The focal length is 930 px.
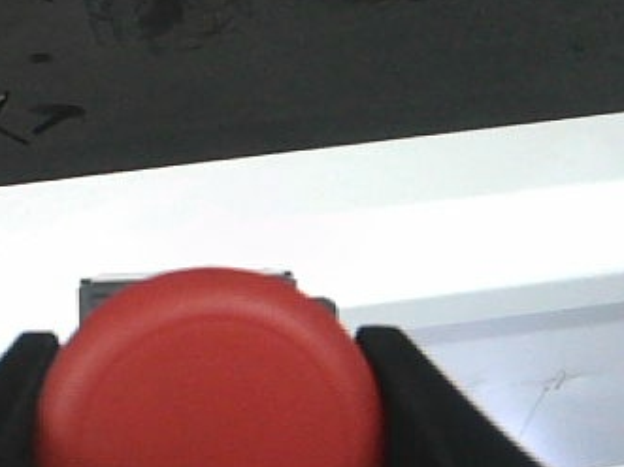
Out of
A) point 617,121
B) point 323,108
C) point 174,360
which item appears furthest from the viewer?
point 323,108

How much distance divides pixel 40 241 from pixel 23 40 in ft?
0.388

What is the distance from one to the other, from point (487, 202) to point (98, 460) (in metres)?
0.230

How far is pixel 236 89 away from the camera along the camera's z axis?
0.360 m

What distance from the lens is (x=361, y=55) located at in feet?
1.225

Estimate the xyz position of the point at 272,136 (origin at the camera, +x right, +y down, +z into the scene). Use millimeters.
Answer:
(-15, -36, 347)

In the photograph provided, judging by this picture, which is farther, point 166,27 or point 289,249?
point 166,27

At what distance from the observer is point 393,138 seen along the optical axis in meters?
0.349

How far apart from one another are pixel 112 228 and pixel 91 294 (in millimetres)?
90

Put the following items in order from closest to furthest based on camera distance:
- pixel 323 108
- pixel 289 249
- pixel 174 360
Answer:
pixel 174 360 → pixel 289 249 → pixel 323 108

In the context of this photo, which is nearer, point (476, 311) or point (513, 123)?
point (476, 311)

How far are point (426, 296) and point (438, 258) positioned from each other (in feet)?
0.042

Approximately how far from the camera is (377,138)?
0.349 m

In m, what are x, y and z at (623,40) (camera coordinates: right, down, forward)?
(0.124, -0.078, 0.385)

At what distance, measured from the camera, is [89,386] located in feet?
0.314

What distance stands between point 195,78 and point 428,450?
289 mm

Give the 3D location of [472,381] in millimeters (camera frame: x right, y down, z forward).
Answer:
(58, 54, 357)

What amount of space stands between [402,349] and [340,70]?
26.8 centimetres

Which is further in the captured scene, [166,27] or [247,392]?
[166,27]

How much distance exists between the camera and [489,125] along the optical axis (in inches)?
13.99

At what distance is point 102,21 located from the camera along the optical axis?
37.9 centimetres

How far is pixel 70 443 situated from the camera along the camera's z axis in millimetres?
95

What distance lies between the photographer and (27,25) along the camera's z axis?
14.76 inches
